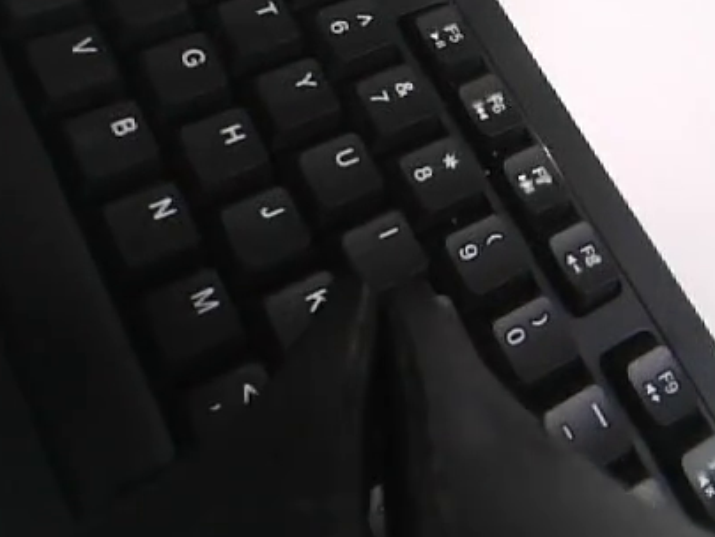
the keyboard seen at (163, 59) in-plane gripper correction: 43 millimetres left / 28 millimetres up
